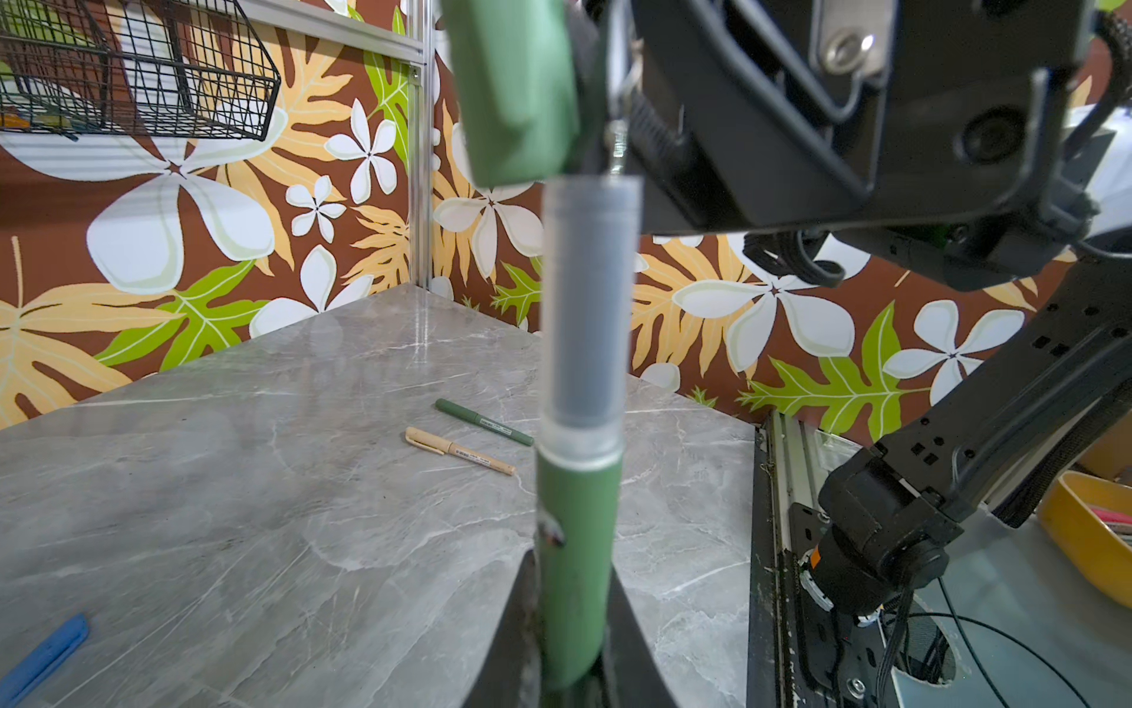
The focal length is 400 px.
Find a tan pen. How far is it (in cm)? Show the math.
Pixel: (426, 441)
Opposite edges: (405, 433), (515, 470)
Size in pixels = sqrt((515 - 405)**2 + (470 - 433)**2) = 116 px
Actual size ~ 13.6 cm
Depth = focal length * actual size / size in pixels = 400 * 13.6 / 116 = 46.9 cm
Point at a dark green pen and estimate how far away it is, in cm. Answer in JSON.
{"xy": [454, 409], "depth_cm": 51.8}
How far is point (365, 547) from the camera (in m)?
0.35
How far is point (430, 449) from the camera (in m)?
0.46
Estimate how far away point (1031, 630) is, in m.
0.41
